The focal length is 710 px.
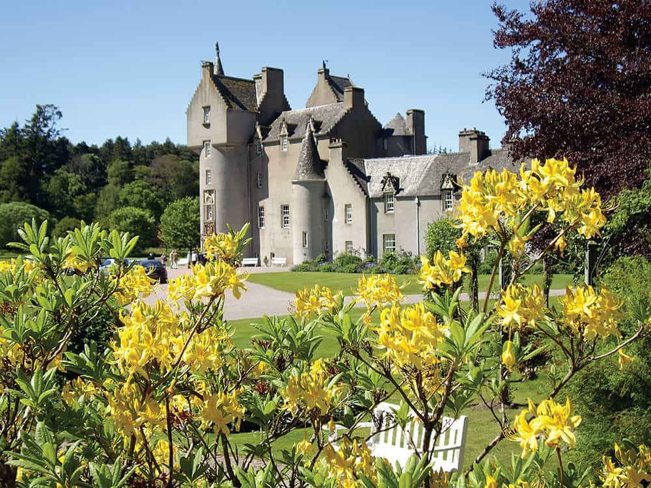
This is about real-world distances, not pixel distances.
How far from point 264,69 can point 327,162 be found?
10.5 meters

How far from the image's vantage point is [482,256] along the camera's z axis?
37812mm

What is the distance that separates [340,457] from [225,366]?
1021 mm

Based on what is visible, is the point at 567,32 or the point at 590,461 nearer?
the point at 590,461

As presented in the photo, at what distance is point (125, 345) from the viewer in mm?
2592

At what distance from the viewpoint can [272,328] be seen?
360 centimetres

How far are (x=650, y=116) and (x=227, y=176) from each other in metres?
41.3

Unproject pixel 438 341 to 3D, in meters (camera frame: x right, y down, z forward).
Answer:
(0.41, 0.36, 2.58)

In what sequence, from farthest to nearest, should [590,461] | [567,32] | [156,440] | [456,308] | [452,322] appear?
[567,32], [590,461], [156,440], [456,308], [452,322]

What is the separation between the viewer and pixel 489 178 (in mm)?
2615

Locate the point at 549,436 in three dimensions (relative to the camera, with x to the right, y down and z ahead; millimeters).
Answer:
(677, 583, 2129)

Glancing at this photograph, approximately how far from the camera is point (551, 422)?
2.13m

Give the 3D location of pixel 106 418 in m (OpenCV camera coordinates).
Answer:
(-1.02, 0.81, 3.28)

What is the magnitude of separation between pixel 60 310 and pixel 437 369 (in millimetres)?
1828

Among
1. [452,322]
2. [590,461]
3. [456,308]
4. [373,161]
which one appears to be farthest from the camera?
[373,161]

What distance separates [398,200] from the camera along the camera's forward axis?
144ft

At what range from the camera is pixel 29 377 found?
10.9 ft

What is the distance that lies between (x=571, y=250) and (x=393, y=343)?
10597 millimetres

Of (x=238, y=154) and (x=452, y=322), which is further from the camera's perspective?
(x=238, y=154)

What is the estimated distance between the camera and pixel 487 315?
2943mm

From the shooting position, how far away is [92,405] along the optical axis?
356 centimetres

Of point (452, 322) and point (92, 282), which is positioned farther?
point (92, 282)

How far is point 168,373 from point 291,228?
46527mm
